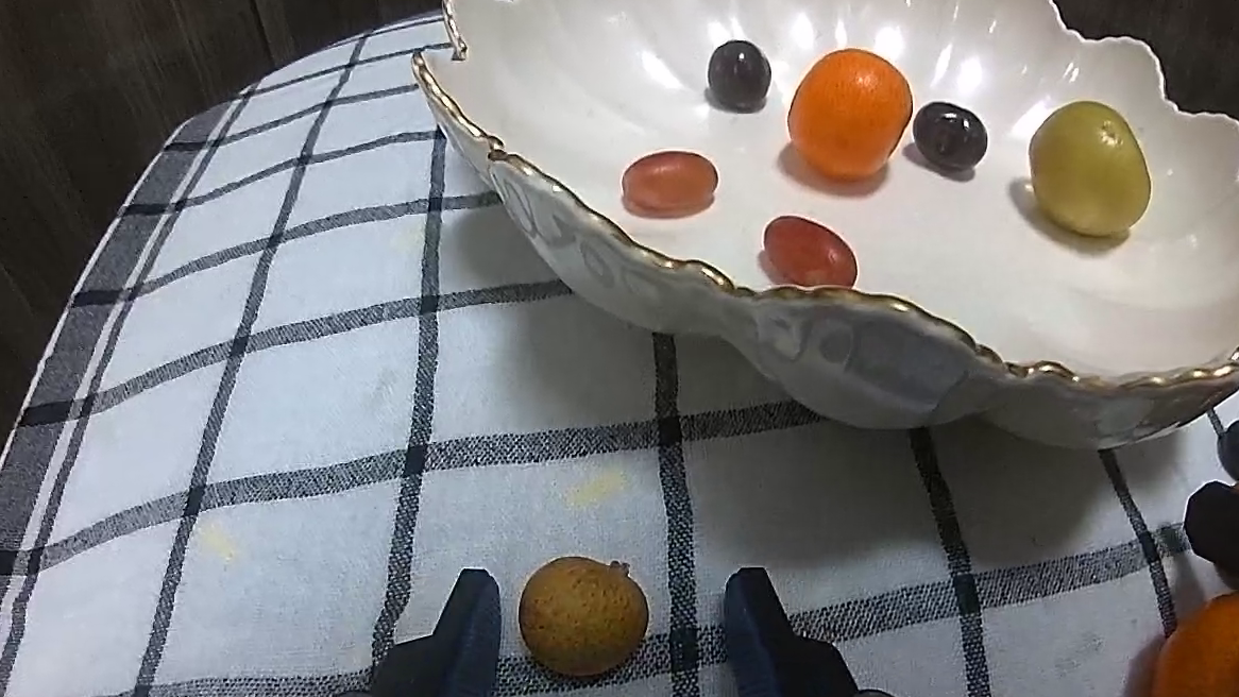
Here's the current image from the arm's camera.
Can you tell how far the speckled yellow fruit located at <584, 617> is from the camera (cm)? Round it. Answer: About 11 centimeters
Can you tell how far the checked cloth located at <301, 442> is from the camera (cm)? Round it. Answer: About 15 centimeters
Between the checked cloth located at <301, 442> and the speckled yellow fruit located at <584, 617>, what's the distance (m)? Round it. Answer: About 0.09 meters
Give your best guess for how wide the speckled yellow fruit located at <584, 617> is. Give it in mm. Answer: About 23 millimeters
